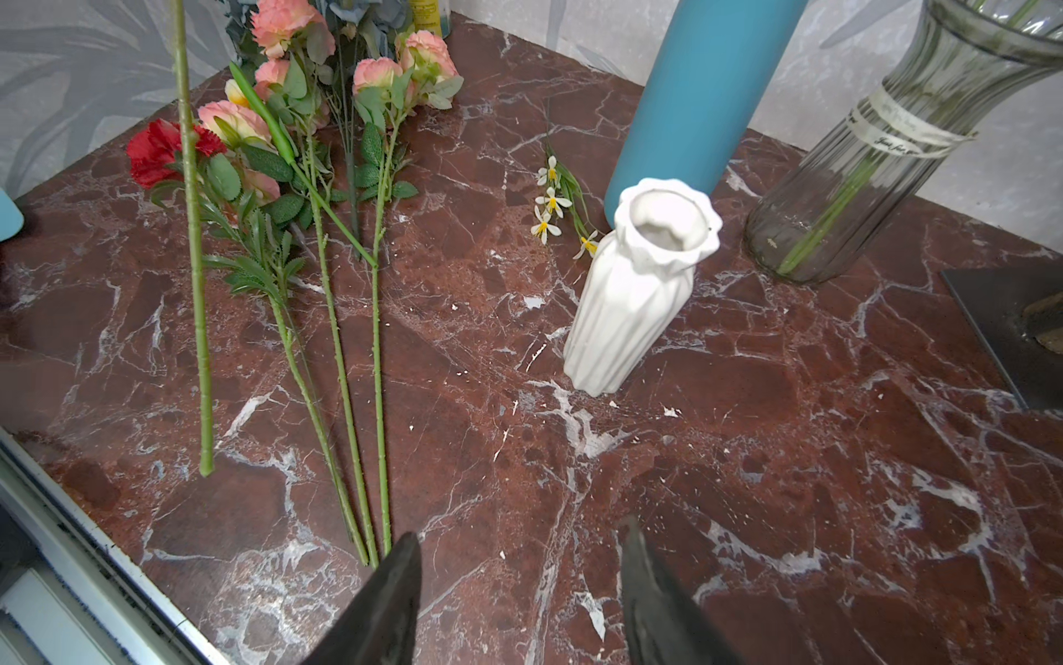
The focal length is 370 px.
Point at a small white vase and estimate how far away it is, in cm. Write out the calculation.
Position in the image: (640, 280)
Edges: (590, 269), (681, 307)
Size in the image = sqrt((681 - 590)^2 + (307 - 269)^2) = 99 px
Actual size: about 5.5 cm
Distance from the camera = focal length * actual size / size in the image = 370 * 5.5 / 99 = 20.6 cm
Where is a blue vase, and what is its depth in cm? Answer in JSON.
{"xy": [725, 42], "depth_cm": 24.0}
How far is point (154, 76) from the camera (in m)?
0.52
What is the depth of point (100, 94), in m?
0.48
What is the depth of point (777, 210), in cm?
35.8
